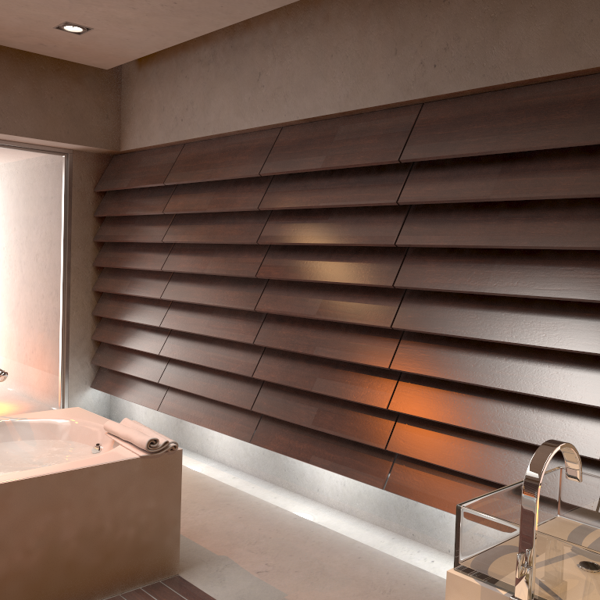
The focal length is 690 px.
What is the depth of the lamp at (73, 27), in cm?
389.6
